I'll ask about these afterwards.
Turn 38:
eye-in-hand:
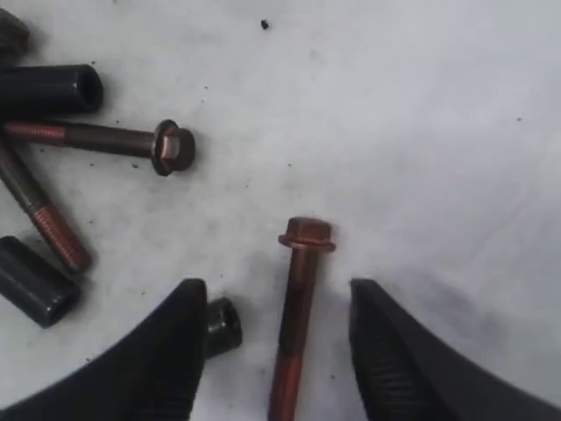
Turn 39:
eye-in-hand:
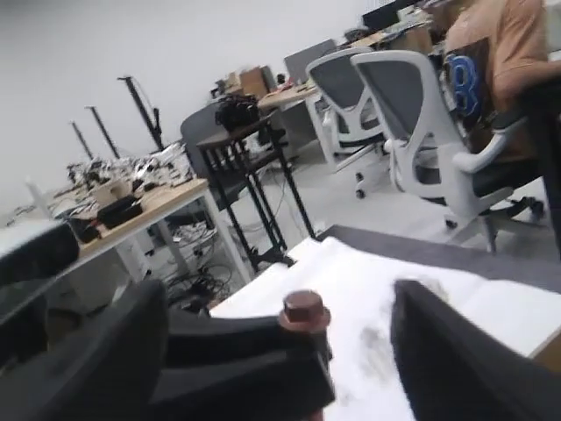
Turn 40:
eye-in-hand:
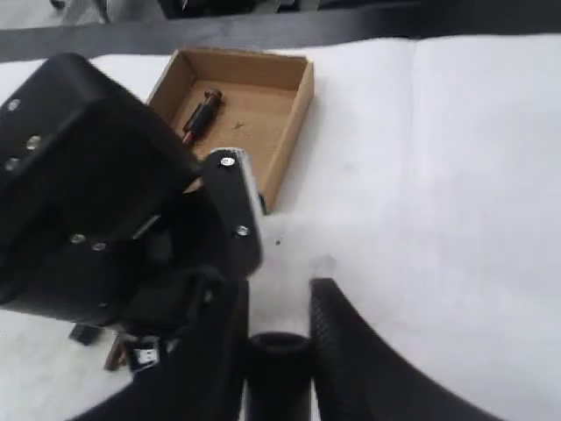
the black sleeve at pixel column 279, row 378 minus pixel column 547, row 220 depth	-248mm
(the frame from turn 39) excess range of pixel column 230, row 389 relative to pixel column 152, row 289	66mm
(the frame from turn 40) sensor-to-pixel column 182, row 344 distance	82mm
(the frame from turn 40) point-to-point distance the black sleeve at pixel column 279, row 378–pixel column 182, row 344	29mm
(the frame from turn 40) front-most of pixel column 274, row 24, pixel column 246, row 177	pixel column 246, row 177
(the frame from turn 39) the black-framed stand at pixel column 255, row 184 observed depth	2381mm
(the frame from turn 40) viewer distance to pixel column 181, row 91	474mm
